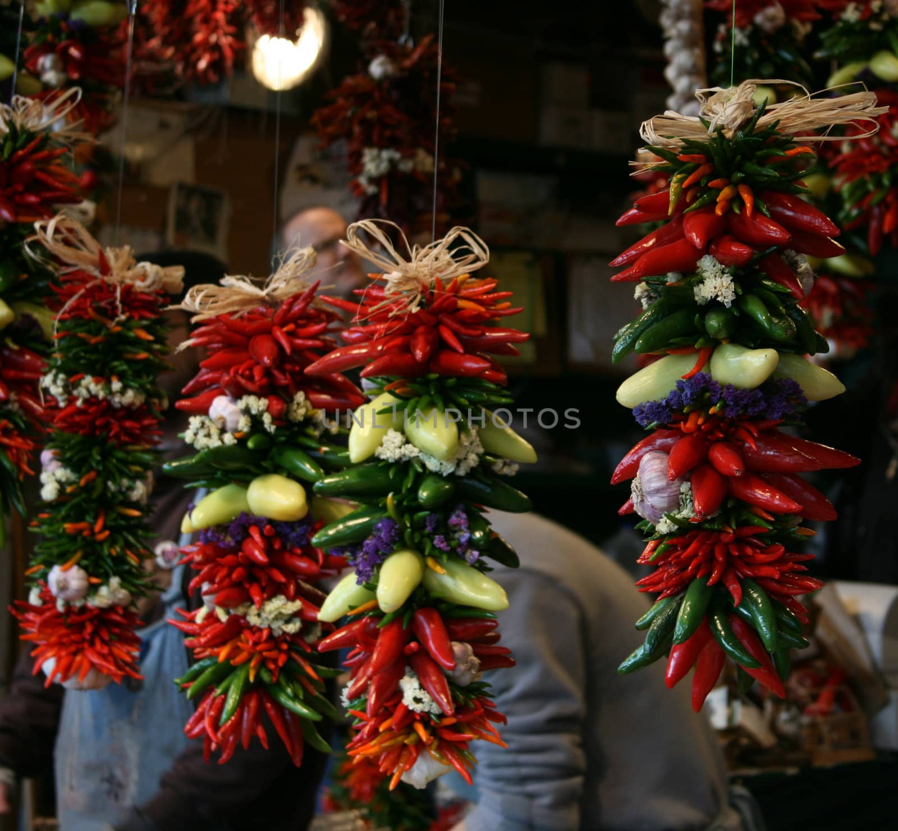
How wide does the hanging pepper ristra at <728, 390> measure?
18.4 cm.

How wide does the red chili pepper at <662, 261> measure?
2.2 cm.

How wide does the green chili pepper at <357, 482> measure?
2.6 cm.

